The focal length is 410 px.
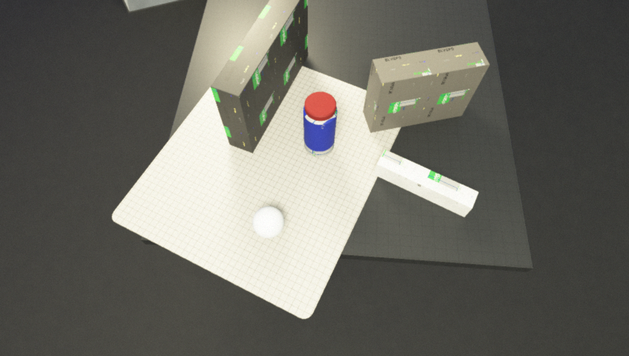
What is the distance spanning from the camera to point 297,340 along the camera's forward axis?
1.527m

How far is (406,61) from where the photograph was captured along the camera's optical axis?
739mm

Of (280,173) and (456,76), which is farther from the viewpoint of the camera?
(280,173)

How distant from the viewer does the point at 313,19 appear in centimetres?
100.5

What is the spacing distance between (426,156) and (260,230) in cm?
36.6

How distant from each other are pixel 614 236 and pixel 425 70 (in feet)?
4.983

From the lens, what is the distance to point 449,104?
2.712ft

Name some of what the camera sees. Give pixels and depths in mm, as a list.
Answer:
- box [426,183]: 753 mm
- jar [320,123]: 718 mm
- ball [268,222]: 703 mm

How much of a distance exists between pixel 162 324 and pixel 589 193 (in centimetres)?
186.8

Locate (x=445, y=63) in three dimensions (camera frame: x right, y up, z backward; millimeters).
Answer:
(235, 205, -737)

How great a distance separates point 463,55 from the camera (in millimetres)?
747

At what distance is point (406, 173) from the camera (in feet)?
2.499

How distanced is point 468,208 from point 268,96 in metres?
0.427

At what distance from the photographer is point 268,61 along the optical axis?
2.412 feet

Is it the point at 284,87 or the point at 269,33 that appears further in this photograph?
the point at 284,87

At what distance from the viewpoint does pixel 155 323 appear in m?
1.549

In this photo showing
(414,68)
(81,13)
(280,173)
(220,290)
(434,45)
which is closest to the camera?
(414,68)

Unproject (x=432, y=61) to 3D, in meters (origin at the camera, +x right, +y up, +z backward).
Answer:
(0.213, 0.210, -0.739)
